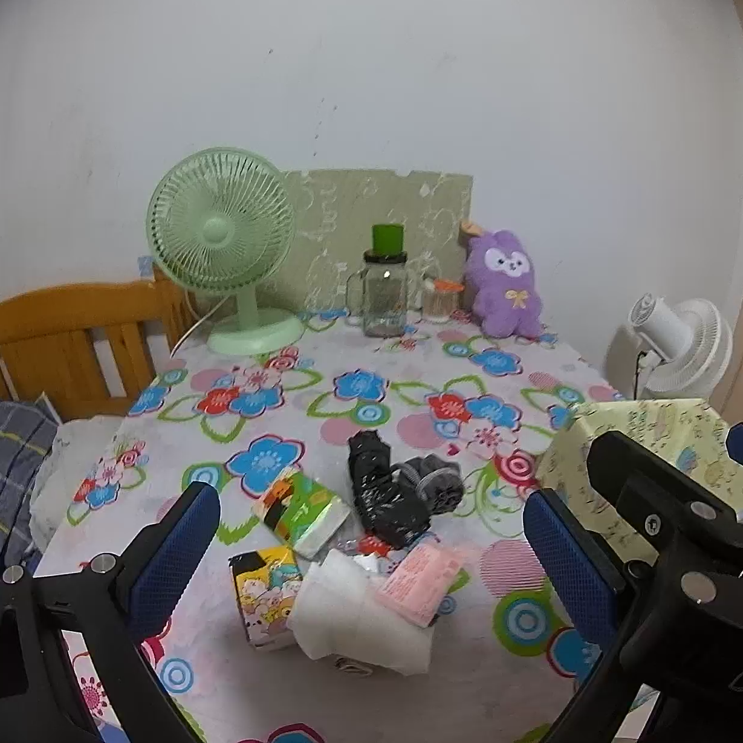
Would the green lid need a longer hook than the green tissue pack at pixel x=304, y=511 to pull it in to the camera? -> yes
Trimming the picture strip by strip from its bottom, does the pink packet at pixel x=420, y=580 survive longer than the green desk fan? -> no
Suppose the image is rotated so its right edge becomes the top edge. Would the purple plush toy be below or above the green tissue pack at pixel x=304, y=511? -> above
Reading the image from right to left, which do you come to first, the green desk fan or the pink packet at pixel x=420, y=580? -> the pink packet
If the image is revealed gradually from the bottom up, which of the green desk fan or the yellow cartoon pack at pixel x=265, y=586 appears first? -> the yellow cartoon pack
To put a marker next to the purple plush toy on the side nearest the green lid, should it go on the right or left of the purple plush toy in the photo? -> left
